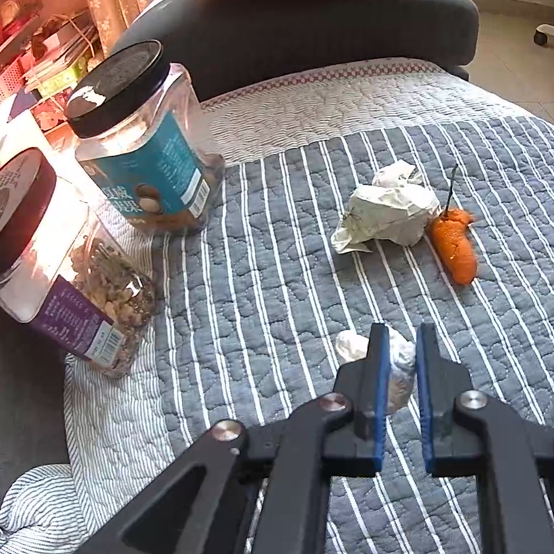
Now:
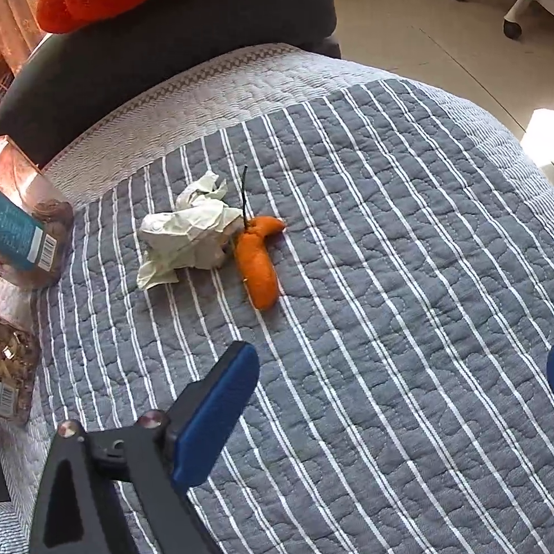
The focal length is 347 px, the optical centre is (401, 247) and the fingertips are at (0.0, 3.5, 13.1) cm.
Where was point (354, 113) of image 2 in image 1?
[512, 141]
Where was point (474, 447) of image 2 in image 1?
out of view
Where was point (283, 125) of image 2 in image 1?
[458, 137]
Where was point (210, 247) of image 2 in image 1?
[417, 226]
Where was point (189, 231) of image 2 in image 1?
[409, 207]
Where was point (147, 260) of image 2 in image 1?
[340, 226]
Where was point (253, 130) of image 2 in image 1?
[432, 134]
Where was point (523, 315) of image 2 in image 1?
out of view
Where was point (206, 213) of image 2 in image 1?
[420, 195]
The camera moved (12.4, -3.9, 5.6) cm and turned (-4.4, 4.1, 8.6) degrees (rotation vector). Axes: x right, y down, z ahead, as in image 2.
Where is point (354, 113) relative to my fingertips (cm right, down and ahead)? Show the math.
Match in image 1: (512, 141)
Lens distortion: too large to triangulate
Depth ≈ 30.9 cm
Right of the camera ≈ -4.5 cm
Down from the camera ≈ -12.7 cm
Offset = (right, down, depth) − fingertips = (-4.5, -12.7, 30.9) − (0.0, 3.5, 13.1) = (-4.5, -16.2, 17.8) cm
Between the fingers? no
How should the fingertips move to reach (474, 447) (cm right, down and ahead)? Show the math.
Match in image 1: out of view, so can't triangulate
Depth ≈ 19.3 cm
Right of the camera ≈ 4.8 cm
Down from the camera ≈ 12.9 cm
Offset = (right, down, depth) − fingertips = (4.8, 12.9, 19.3) − (0.0, 3.5, 13.1) = (4.8, 9.4, 6.2) cm
Between the fingers? no
